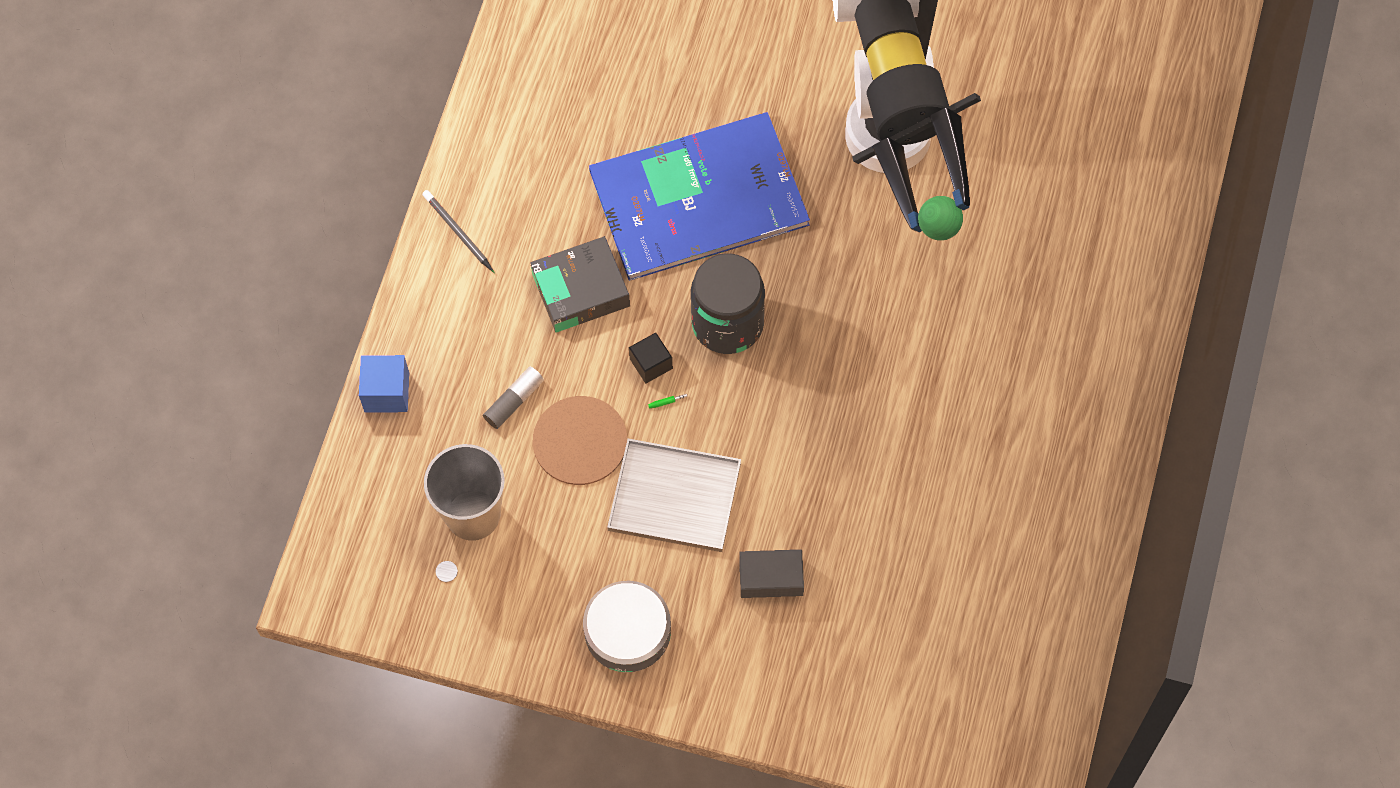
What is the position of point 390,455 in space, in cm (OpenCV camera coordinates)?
(-31.3, 6.2, 259.9)

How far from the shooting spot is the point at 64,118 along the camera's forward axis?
345.1 centimetres

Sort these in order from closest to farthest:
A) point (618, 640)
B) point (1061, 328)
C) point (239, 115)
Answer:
1. point (618, 640)
2. point (1061, 328)
3. point (239, 115)

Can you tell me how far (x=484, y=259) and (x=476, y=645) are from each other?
1.365 ft

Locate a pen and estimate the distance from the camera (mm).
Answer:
(457, 229), 2688 mm

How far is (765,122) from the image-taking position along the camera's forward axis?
272.7 cm

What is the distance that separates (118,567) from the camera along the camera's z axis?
320.2 centimetres

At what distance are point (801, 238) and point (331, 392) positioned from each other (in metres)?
0.850

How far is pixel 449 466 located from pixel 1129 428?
2.247ft

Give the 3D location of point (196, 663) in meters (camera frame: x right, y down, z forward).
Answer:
(-0.617, 0.330, 3.152)

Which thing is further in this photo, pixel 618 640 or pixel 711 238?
pixel 711 238

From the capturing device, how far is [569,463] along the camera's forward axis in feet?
8.493

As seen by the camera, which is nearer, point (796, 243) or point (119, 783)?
point (796, 243)

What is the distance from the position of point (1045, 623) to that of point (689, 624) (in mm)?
349

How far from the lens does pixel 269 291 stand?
3.347m

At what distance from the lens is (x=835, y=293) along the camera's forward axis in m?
2.663

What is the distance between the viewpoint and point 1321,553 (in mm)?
3190

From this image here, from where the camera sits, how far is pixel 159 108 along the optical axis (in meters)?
3.455

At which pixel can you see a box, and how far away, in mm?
(580, 284), 2636 mm
